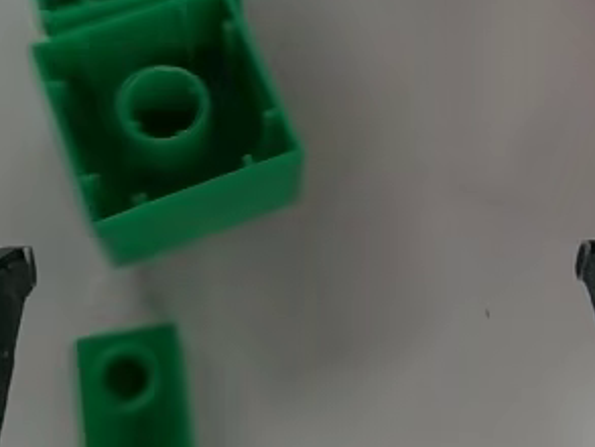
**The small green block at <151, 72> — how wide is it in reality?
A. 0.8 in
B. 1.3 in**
B.

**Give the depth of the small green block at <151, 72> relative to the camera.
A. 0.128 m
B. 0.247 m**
A.

